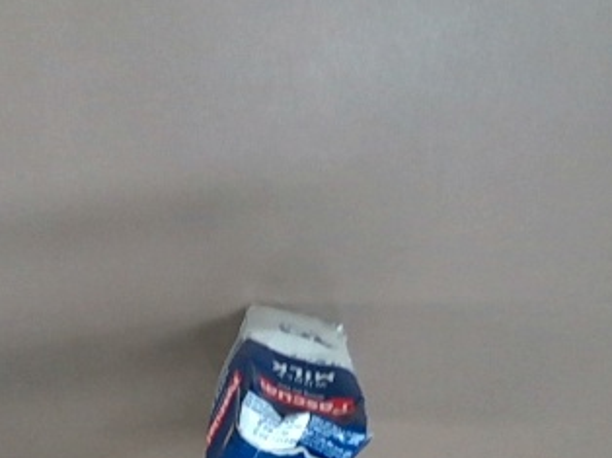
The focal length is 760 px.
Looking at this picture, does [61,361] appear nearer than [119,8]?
No

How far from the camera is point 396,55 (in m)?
0.526

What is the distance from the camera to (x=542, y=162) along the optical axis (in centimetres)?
54.3

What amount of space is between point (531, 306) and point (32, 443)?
391mm

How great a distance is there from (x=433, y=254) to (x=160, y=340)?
20.9cm

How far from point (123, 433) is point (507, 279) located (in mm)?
309

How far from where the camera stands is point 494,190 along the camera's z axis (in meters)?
0.544

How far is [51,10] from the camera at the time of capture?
510 mm

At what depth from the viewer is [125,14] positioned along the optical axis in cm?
51.3

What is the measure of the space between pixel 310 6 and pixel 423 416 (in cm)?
30.8

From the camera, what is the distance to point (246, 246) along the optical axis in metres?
0.544

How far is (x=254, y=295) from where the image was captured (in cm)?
55.0

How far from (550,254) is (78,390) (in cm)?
36.2

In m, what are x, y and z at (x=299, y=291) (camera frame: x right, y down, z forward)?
(-0.006, 0.046, 0.551)

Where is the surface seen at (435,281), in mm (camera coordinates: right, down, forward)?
(92, 39, 554)

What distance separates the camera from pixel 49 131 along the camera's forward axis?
524 millimetres

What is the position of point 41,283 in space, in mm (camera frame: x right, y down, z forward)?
(-195, 40, 542)

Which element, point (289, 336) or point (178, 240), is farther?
point (178, 240)

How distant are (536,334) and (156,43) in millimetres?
342

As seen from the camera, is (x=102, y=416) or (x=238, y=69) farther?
(x=102, y=416)

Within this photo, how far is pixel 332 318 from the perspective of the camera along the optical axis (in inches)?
21.90
